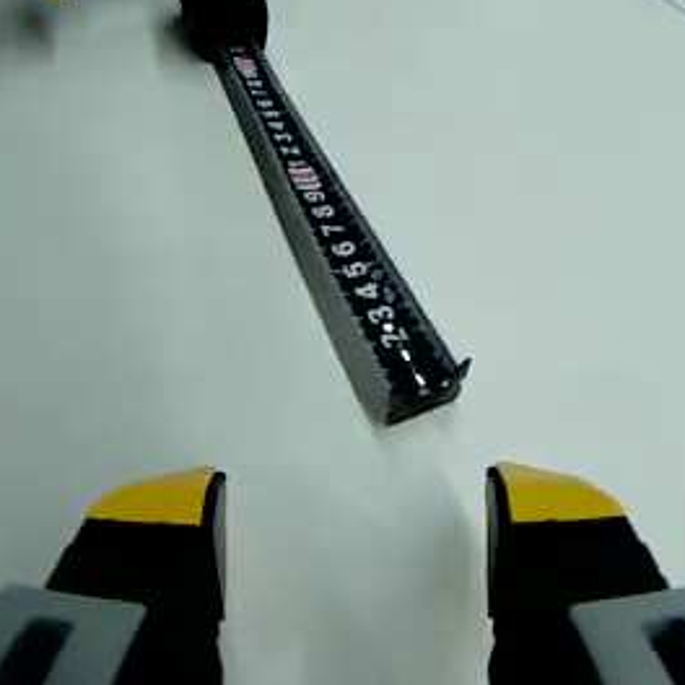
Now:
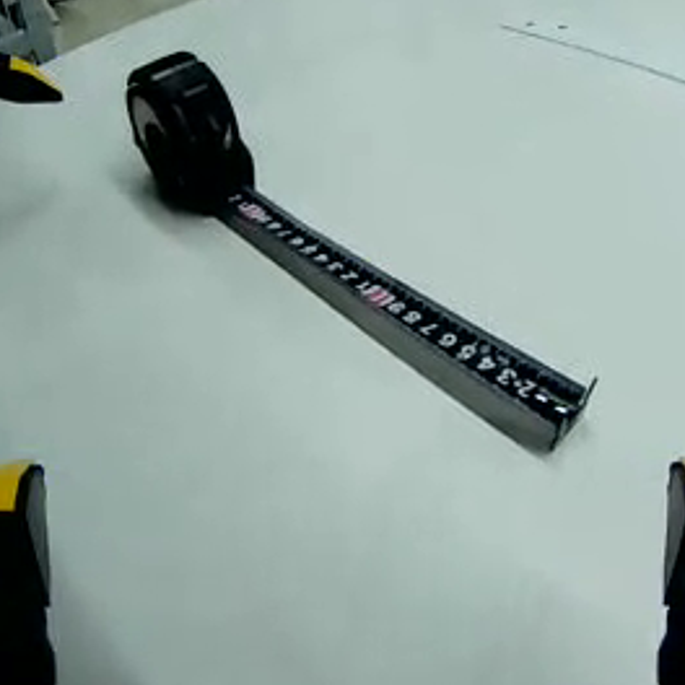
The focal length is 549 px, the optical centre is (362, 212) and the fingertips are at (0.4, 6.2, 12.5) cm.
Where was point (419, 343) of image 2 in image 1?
[310, 241]
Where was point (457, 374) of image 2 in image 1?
[332, 290]
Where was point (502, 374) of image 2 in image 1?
[377, 310]
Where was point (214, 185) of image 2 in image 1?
[216, 31]
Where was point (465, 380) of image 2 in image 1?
[336, 300]
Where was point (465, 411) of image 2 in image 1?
[324, 334]
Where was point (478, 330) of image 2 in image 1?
[381, 251]
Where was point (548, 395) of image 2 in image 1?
[413, 357]
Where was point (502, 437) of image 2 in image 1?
[346, 382]
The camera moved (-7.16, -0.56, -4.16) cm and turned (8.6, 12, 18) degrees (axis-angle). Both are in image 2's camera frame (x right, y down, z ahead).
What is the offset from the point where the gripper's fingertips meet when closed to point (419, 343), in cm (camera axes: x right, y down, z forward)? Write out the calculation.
In image 1: (310, 241)
Lens distortion: small
Without the rotation = (310, 241) rotated by (-8.6, -12, -18) degrees = (215, 361)
Parallax in x = 215 - 419 = -204 px
Pixels from centre = 215 - 362 = -147 px
Depth = (focal length * move right - pixels from centre * move ahead) / parallax = (549 * (-7.16) - (-147) * (-4.16)) / (-204) = (-3930.84 - 611.52) / (-204) = -4542.36 / (-204) = 22.3 cm
Right of the camera ~ 2.4 cm
Down from the camera ~ 5.5 cm
Offset = (right, down, depth) - fingertips = (2.4, 5.5, 22.3) - (0.4, 6.2, 12.5) = (2.0, -0.7, 9.8) cm
Would closing now pinch that exact spot? no
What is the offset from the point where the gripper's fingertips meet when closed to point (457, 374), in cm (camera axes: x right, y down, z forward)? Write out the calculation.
In image 1: (332, 290)
Lens distortion: small
Without the rotation = (332, 290) rotated by (-8.6, -12, -18) degrees = (253, 404)
Parallax in x = 253 - 457 = -204 px
Pixels from centre = 253 - 362 = -109 px
Depth = (focal length * move right - pixels from centre * move ahead) / parallax = (549 * (-7.16) - (-109) * (-4.16)) / (-204) = (-3930.84 - 453.44) / (-204) = -4384.28 / (-204) = 21.5 cm
Right of the camera ~ 3.9 cm
Down from the camera ~ 6.6 cm
Offset = (right, down, depth) - fingertips = (3.9, 6.6, 21.5) - (0.4, 6.2, 12.5) = (3.5, 0.4, 9.0) cm
Would closing now pinch that exact spot? no
